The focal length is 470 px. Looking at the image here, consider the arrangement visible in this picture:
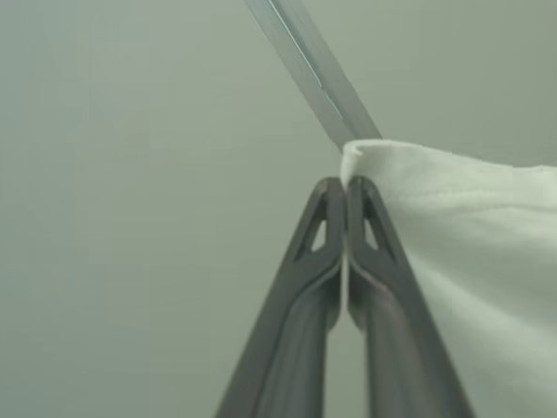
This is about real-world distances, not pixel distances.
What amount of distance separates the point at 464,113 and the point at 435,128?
0.044 m

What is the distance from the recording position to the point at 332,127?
58.0cm

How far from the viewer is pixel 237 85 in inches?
22.29

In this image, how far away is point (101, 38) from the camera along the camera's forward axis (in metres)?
0.535

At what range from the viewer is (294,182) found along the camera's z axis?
59.6 cm

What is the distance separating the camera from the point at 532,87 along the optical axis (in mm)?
576

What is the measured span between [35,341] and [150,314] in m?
0.126

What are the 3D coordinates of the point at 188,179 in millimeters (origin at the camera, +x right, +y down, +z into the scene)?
(-109, -38, 578)

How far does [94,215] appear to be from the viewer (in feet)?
1.844

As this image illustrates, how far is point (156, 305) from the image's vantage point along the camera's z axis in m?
0.590

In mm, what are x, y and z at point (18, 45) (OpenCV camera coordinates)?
(-287, -181, 521)

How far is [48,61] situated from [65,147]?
3.83 inches

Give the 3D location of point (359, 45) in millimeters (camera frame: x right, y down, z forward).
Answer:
(100, -203, 548)

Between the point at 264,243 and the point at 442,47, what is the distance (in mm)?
341

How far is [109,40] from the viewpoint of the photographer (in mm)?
537

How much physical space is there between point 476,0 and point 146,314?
0.576 m

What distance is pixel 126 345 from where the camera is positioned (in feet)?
1.939

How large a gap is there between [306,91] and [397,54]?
0.124m
